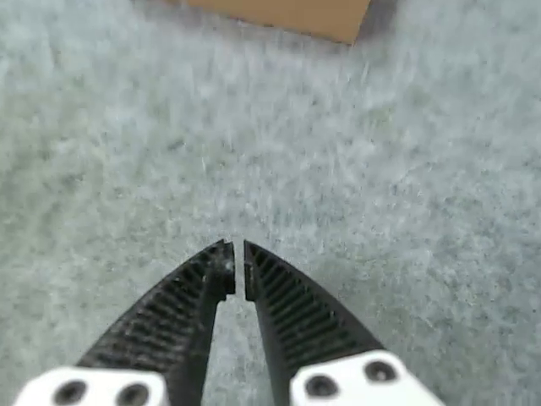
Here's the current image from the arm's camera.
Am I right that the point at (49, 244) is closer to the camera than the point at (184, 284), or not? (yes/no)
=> no
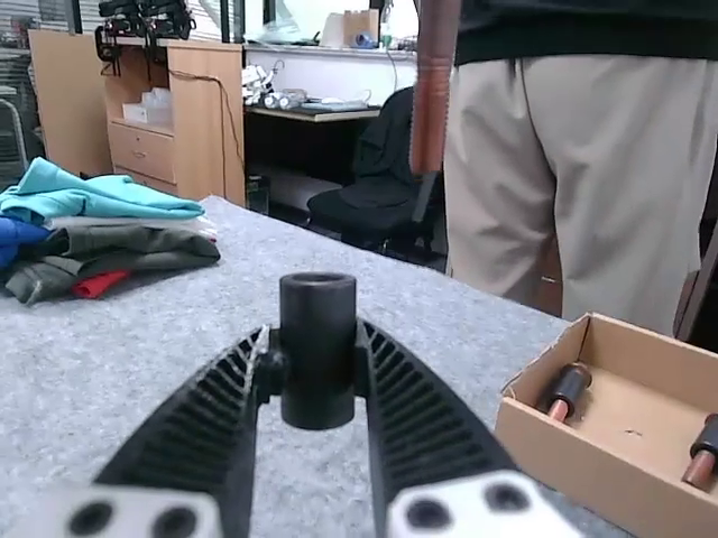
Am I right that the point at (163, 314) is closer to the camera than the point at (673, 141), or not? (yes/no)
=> yes
